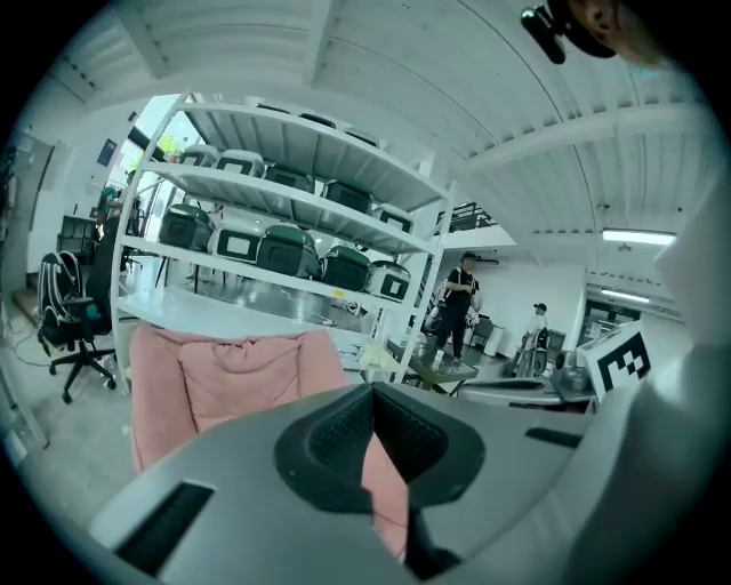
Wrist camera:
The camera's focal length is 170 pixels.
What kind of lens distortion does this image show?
Strong fisheye distortion with dark corners
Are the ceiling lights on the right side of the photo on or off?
The ceiling lights on the right are on.
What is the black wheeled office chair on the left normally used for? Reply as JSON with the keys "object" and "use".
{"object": "office chair", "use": "sitting at a desk"}
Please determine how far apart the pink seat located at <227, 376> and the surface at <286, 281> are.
About 0.52 meters, straight-line.
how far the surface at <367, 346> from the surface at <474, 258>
My estimate is 1.90 meters.
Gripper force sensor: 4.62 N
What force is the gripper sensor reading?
The gripper force sensor reads 4.62 N.
